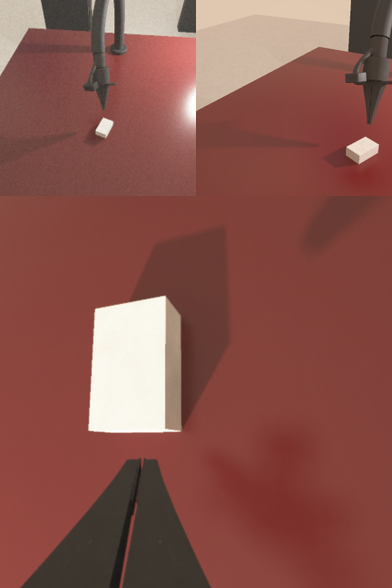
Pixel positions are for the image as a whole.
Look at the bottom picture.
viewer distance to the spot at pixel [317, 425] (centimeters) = 14.2
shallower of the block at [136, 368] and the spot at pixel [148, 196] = block at [136, 368]
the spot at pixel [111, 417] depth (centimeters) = 14.3
